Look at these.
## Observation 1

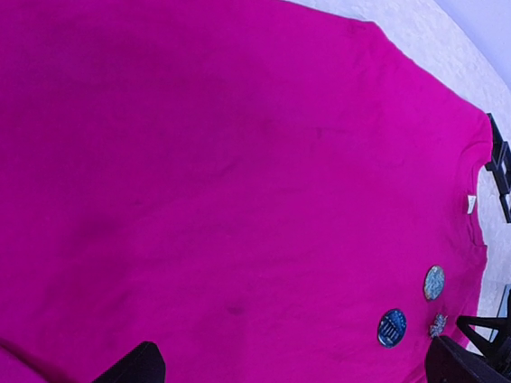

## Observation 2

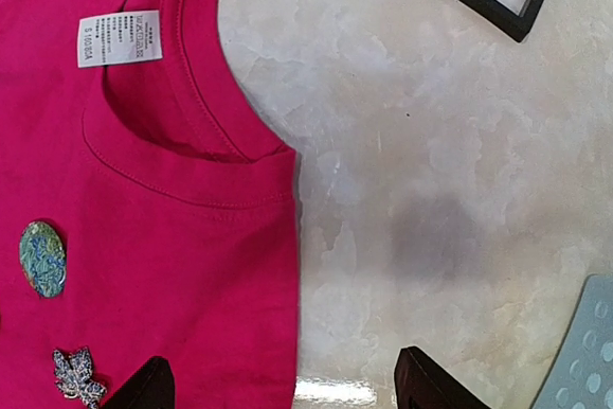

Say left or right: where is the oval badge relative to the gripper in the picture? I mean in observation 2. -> left
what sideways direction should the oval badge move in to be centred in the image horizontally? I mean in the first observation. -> left
